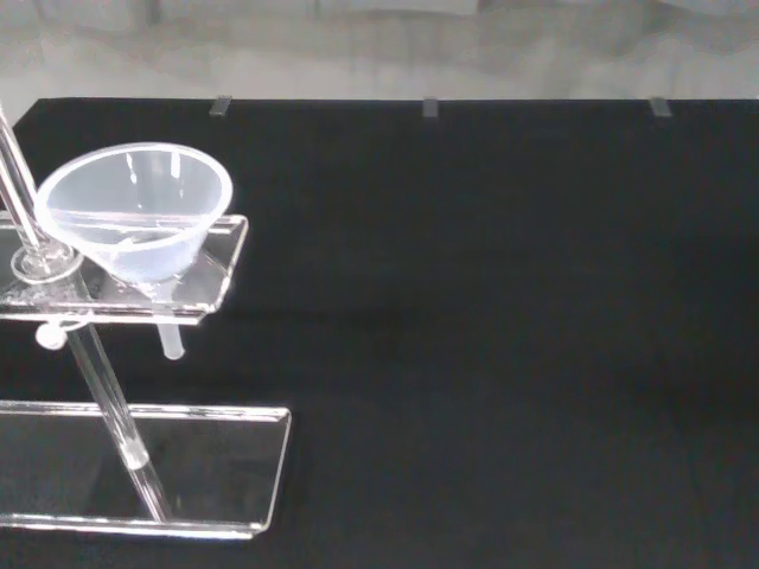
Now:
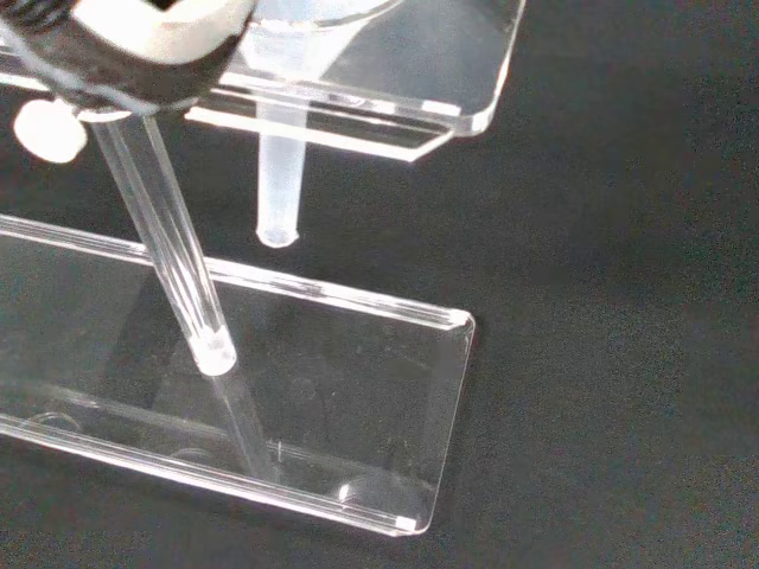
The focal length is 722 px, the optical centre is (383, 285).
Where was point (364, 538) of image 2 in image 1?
[228, 540]
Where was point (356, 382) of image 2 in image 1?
[223, 459]
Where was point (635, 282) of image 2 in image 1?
[388, 378]
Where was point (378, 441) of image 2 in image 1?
[236, 489]
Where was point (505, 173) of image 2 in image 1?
[314, 325]
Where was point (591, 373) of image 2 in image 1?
[360, 432]
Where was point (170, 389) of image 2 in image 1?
[112, 480]
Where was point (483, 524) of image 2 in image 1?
[295, 522]
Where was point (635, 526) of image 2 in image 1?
[379, 509]
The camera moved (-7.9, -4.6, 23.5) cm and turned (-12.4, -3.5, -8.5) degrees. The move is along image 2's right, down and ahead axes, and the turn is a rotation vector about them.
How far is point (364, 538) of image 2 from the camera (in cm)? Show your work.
In image 1: (228, 540)
Lens distortion: small
Corrected for the turn = (228, 540) rotated by (12.4, 3.5, 8.5) degrees = (257, 352)
Shift in y = 352 − 538 = -186 px
Pixels from centre = 352 − 285 = 67 px
Depth = (focal length × move down − pixels from centre × move ahead) / shift = (722 × (-4.6) − 67 × 23.5) / (-186) = (-3321.2 − 1574.5) / (-186) = -4895.7 / (-186) = 26.3 cm
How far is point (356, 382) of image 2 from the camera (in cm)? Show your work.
In image 1: (223, 459)
Lens distortion: small
Corrected for the turn = (223, 459) rotated by (12.4, 3.5, 8.5) degrees = (260, 278)
Shift in y = 278 − 382 = -104 px
Pixels from centre = 278 − 285 = -7 px
Depth = (focal length × move down − pixels from centre × move ahead) / shift = (722 × (-4.6) − (-7) × 23.5) / (-104) = (-3321.2 − (-164.5)) / (-104) = -3156.7 / (-104) = 30.4 cm
